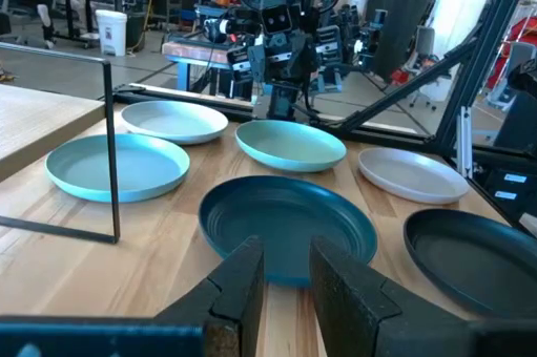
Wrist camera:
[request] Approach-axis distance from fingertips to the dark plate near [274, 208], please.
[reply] About 0.309 meters along the axis.
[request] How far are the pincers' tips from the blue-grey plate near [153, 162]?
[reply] 0.448 meters in a straight line.
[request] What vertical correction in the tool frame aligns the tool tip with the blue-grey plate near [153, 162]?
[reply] It's 0.079 meters down in the gripper's frame.
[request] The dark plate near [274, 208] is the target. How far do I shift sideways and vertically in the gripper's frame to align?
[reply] Shift 0.008 meters right and 0.114 meters down.
